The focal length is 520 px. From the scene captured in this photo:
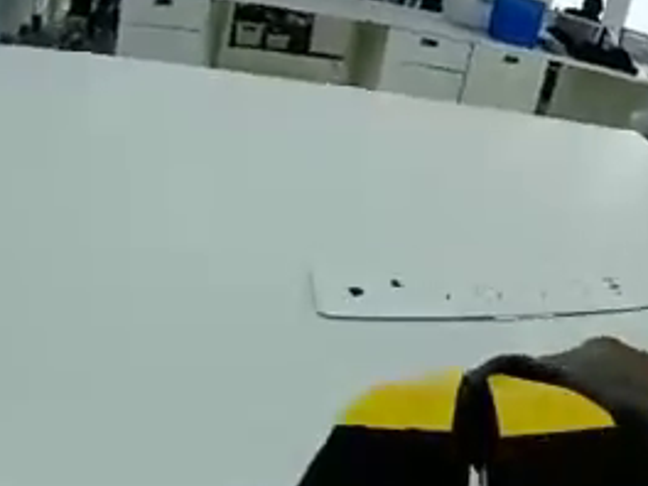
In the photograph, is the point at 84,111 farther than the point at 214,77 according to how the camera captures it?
No

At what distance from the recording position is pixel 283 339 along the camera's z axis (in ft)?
1.03

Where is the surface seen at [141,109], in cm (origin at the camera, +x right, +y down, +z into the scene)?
(-23.9, -15.6, 61.6)

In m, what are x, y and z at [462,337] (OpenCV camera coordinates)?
(0.090, 0.064, 0.334)

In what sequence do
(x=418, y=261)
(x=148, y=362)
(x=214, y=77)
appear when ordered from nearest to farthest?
(x=148, y=362) → (x=418, y=261) → (x=214, y=77)

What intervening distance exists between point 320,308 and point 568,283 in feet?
0.70

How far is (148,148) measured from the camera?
52.6cm

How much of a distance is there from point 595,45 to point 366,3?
51.21 inches

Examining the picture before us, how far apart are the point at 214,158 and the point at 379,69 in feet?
5.96

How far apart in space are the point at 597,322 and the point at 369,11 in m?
2.34

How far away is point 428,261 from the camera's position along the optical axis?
41.3 cm

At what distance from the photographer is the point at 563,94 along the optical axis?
10.429ft

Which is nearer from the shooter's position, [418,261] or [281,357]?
[281,357]

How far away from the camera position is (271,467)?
9.14 inches

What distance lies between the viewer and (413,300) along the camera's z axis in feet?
1.19

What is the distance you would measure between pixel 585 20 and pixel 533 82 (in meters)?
1.16

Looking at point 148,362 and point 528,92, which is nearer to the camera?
point 148,362

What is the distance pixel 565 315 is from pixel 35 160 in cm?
49.8

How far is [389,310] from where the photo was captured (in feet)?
1.15

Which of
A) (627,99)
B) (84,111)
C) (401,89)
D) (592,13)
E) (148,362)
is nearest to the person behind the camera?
(148,362)

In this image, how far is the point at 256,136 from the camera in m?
0.60

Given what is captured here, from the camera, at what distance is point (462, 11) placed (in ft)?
8.42

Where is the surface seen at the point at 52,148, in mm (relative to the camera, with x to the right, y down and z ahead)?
(-289, -82, 483)
